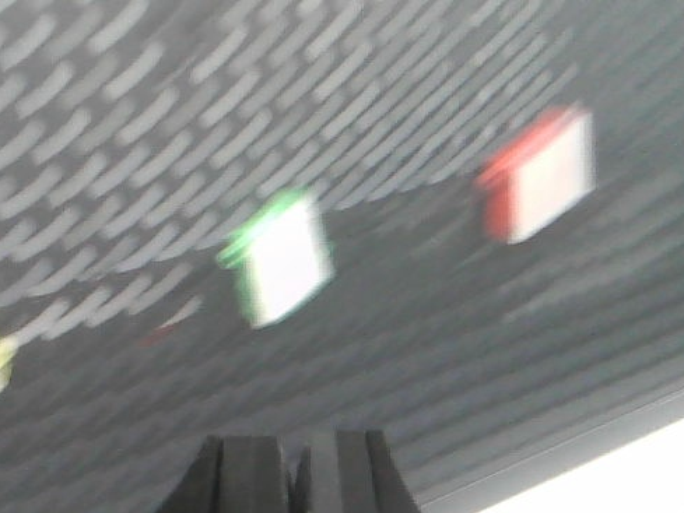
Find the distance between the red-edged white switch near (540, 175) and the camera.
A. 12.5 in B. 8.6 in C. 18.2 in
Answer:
A
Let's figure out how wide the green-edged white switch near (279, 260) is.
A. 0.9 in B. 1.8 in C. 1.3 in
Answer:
B
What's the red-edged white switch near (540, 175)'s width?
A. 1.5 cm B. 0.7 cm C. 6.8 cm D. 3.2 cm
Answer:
C
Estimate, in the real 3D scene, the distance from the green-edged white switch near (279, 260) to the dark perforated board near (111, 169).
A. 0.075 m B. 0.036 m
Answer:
A
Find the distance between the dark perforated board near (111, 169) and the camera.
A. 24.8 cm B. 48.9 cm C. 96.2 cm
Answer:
A
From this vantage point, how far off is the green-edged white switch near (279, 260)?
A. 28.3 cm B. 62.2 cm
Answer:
A
